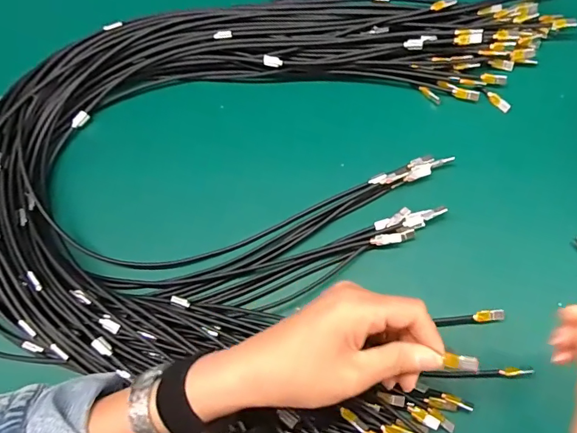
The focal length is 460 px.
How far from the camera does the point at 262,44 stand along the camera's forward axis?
0.458 meters

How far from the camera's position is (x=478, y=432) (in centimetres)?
32.1

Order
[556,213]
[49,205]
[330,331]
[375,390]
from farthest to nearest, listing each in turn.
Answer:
[49,205]
[556,213]
[375,390]
[330,331]

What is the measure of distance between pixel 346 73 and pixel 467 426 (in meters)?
0.331

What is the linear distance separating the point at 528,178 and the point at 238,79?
292 millimetres

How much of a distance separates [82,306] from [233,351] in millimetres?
171

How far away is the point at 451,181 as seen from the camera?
395mm

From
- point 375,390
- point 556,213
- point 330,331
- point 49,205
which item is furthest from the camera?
point 49,205

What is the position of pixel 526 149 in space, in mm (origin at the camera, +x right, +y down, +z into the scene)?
(217, -61, 394)

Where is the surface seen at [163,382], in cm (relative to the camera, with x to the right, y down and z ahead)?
(-7.2, 10.0, 28.7)

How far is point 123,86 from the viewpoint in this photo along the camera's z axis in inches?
19.35

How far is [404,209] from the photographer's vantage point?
1.258 ft

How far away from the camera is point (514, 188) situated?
1.257ft

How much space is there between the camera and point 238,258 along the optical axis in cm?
40.8

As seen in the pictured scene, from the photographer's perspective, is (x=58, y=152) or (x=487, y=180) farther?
(x=58, y=152)

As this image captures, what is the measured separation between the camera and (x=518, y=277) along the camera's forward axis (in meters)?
0.350

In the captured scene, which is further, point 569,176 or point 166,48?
point 166,48

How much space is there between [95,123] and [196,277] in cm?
19.4

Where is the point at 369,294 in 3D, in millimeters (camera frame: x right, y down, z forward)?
(48, 45, 259)

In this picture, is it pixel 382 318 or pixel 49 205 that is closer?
pixel 382 318

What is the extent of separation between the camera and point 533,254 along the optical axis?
35.4 centimetres

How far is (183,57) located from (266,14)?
0.091 m

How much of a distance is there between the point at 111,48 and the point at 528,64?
0.394m
